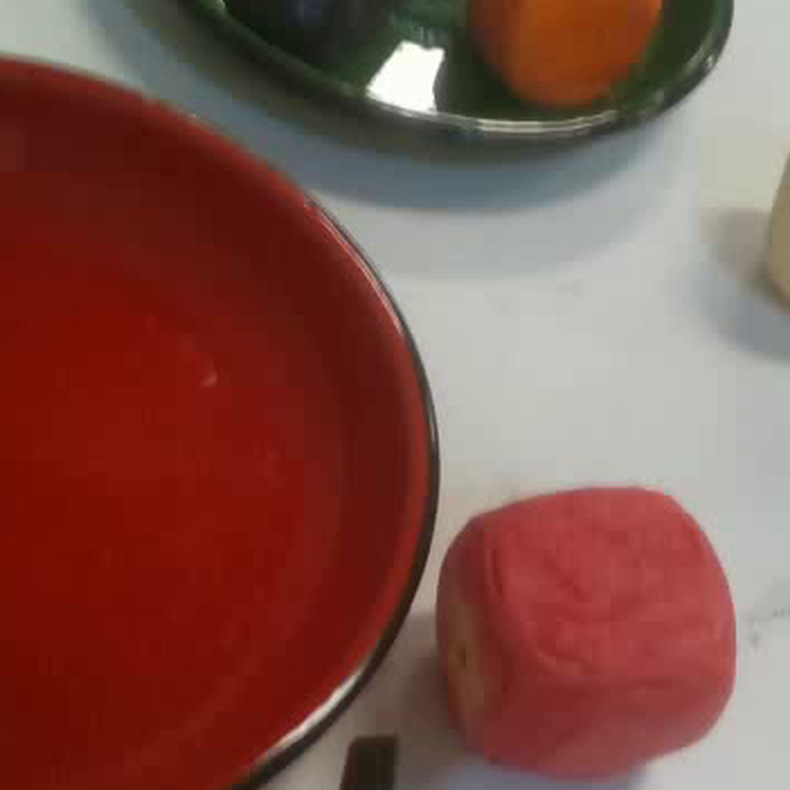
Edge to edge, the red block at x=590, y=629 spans 0.070 m.
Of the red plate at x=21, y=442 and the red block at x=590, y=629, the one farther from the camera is the red plate.
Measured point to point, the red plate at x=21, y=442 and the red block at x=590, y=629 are 0.158 m apart.
